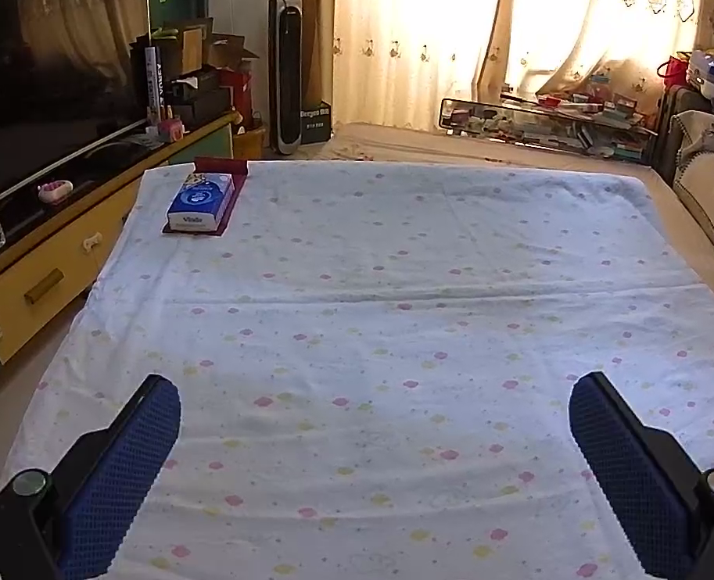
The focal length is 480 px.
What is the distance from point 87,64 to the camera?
4.845ft

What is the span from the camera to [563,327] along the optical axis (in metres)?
0.362

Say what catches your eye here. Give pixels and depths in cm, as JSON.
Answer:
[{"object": "blue tissue pack", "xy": [199, 202], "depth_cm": 46.3}]

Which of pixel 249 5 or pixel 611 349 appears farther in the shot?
pixel 249 5

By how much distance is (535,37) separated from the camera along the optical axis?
2.420 meters

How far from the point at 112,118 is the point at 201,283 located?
1695 mm

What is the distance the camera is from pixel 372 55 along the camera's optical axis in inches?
105.75

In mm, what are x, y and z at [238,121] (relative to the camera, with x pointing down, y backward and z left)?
(-827, -2233, 595)

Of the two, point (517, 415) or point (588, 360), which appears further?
point (588, 360)

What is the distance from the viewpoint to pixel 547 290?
0.402m

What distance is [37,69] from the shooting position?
1.265 m

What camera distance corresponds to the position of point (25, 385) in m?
1.140

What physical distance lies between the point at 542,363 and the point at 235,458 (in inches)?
8.65

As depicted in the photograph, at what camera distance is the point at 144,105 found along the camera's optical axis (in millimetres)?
1830

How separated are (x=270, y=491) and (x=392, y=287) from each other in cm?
20.9

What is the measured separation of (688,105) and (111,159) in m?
2.652

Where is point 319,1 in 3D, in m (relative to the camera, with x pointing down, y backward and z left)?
(-1.740, -2.533, 0.238)

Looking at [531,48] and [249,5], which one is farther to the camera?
[531,48]
